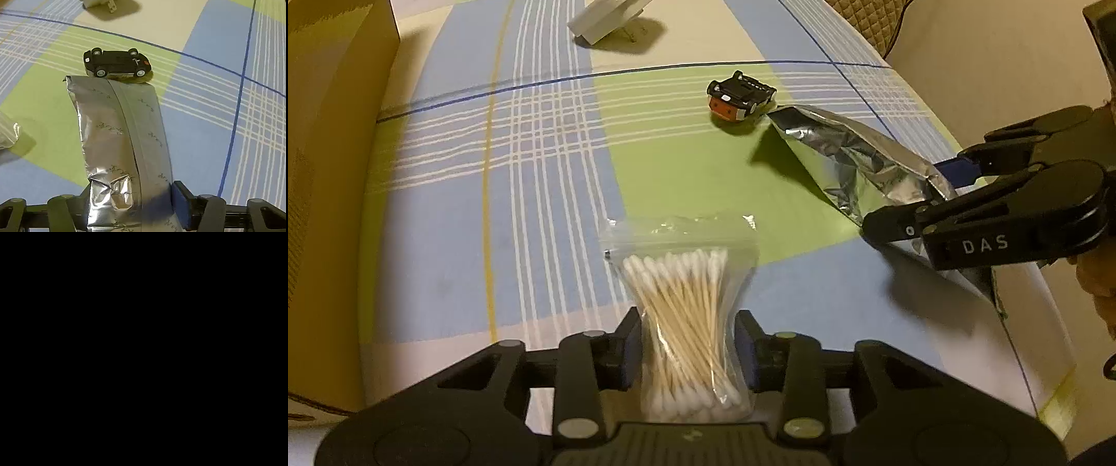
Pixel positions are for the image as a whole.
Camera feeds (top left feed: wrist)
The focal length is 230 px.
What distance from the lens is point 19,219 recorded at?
0.067 metres

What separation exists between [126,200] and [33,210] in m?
0.045

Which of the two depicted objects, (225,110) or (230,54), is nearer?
(225,110)

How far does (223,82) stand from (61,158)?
0.179 metres

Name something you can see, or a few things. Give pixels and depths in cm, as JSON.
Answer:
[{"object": "checked cloth", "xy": [214, 19], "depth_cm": 29.9}, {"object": "long foil pouch", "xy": [124, 140], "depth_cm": 12.3}, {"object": "overturned toy car", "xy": [117, 63], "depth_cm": 21.6}]

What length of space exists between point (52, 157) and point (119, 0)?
24.2cm

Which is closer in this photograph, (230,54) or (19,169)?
(19,169)

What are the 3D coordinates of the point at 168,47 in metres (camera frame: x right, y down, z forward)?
(0.030, -0.080, 0.259)

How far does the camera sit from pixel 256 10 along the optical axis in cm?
33.0

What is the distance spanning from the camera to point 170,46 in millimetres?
260

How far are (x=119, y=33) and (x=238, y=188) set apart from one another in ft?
0.699

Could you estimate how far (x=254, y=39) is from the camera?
28.7 cm

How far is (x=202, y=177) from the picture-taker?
18.2 cm

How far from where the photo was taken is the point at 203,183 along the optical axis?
0.179m

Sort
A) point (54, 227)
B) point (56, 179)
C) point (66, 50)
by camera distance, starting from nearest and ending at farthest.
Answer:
point (54, 227)
point (56, 179)
point (66, 50)

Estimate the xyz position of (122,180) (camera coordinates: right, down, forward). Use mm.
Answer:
(-10, 32, 110)

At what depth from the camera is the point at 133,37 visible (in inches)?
10.41

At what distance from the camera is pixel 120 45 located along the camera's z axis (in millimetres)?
255
